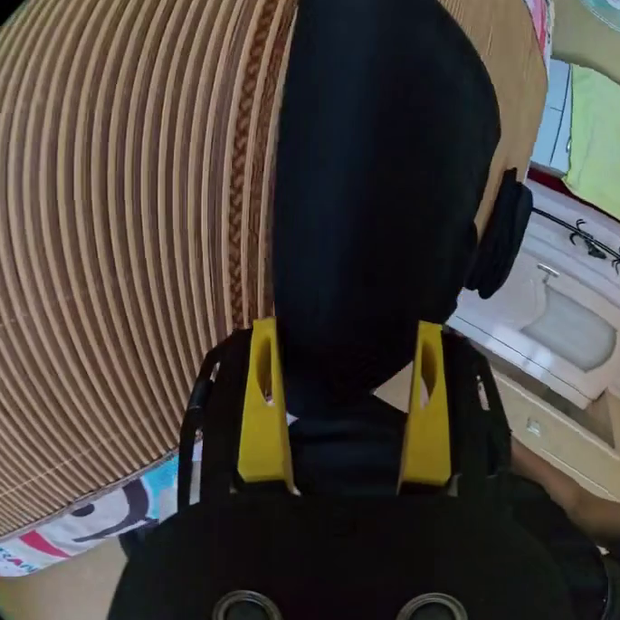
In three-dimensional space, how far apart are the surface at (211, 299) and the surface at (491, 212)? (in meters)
0.654 m.
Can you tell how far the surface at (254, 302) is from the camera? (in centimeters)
20.1 cm.
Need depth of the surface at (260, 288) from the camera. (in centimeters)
19.7 cm.
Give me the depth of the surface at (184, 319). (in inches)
6.4 in.
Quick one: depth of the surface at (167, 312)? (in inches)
6.0 in.
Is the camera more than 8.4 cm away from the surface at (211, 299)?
Yep.
